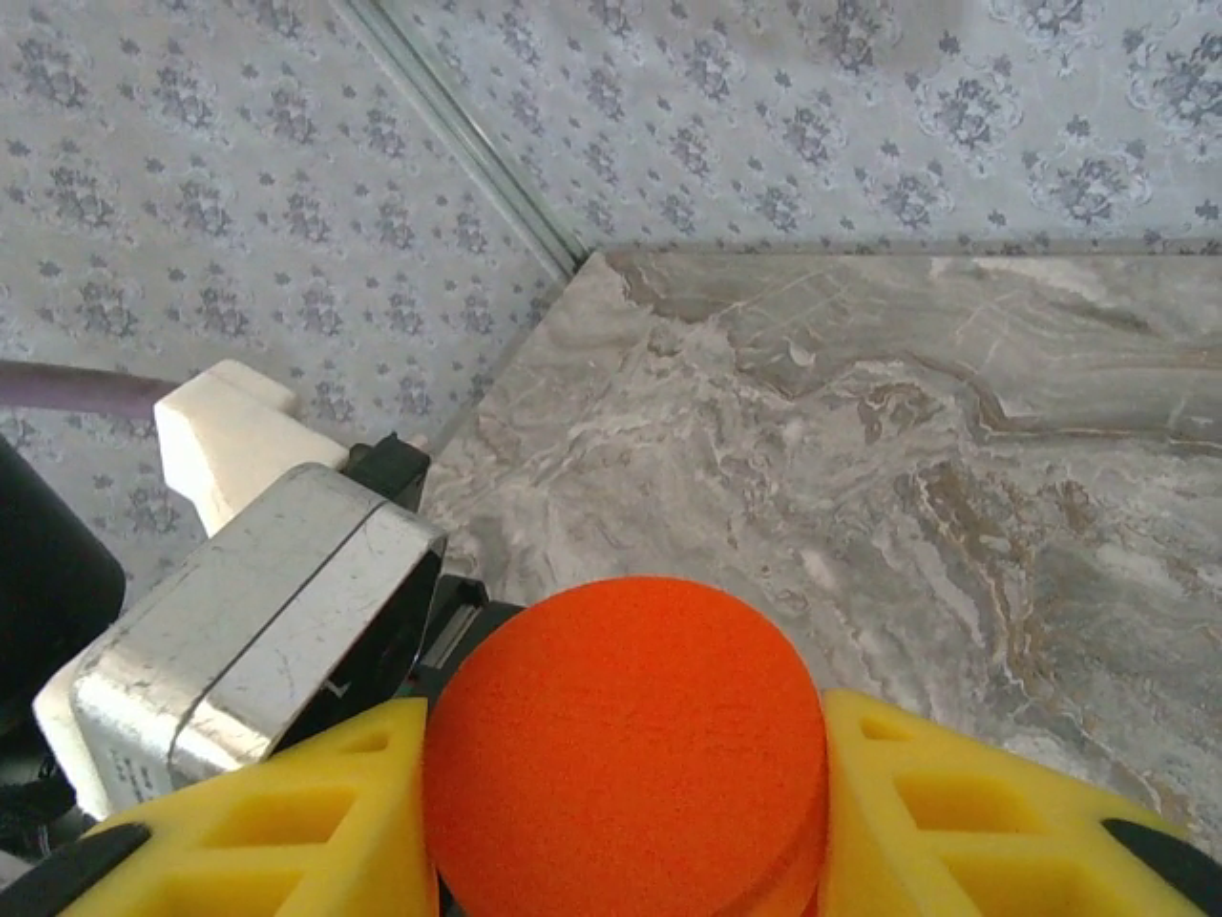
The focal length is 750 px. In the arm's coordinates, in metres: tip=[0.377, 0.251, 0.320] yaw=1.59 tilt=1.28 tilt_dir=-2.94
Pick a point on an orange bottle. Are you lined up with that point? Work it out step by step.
Orange bottle: pixel (631, 747)
Going straight down, the gripper lands at: (622, 741)
Offset right in the picture ≈ 0.008 m
Offset up in the picture ≈ -0.007 m
Picture right, in the arm's axes = (cos(yaw), sin(yaw)) = (cos(1.59), sin(1.59)) = (-0.019, 1.000)
Picture up, in the arm's axes = (-sin(yaw), cos(yaw)) = (-1.000, -0.019)
Move = offset right × picture right + offset up × picture up = 0.008 × (-0.019, 1.000) + (-0.007) × (-1.000, -0.019) = (0.007, 0.008) m
Goal = tip + move = (0.377, 0.251) + (0.007, 0.008) = (0.384, 0.259) m
Length of the move = √(0.007² + 0.008²) = 0.011 m
Lined up (within 0.02 m)? 0.011 < 0.02, so yes
